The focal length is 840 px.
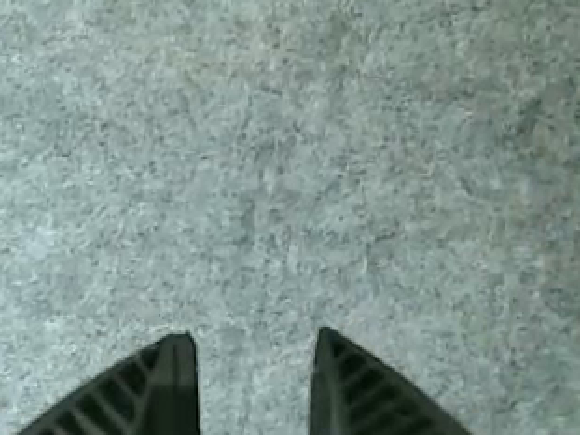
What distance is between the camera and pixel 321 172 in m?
0.266

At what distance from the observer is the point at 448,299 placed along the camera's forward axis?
26.6cm

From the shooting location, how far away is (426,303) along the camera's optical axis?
0.874 feet

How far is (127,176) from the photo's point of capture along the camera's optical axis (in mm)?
269

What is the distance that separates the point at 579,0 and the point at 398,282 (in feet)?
0.332

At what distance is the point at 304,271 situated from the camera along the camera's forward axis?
0.268 metres

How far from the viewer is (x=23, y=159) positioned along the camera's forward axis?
0.885ft

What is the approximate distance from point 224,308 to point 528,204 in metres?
0.100

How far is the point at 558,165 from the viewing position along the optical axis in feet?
0.862

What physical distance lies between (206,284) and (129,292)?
0.083 ft

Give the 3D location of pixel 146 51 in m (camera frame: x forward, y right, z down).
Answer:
(0.266, -0.046, -0.053)

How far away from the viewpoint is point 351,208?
26.6 centimetres

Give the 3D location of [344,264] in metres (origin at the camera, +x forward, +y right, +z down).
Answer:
(0.267, 0.017, 0.015)

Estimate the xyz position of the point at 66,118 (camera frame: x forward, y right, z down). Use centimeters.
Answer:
(26.9, -7.2, -3.2)

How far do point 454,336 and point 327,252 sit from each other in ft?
0.156

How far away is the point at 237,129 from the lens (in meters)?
0.266

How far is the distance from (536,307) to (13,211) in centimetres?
16.9

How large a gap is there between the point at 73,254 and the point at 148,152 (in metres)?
0.042
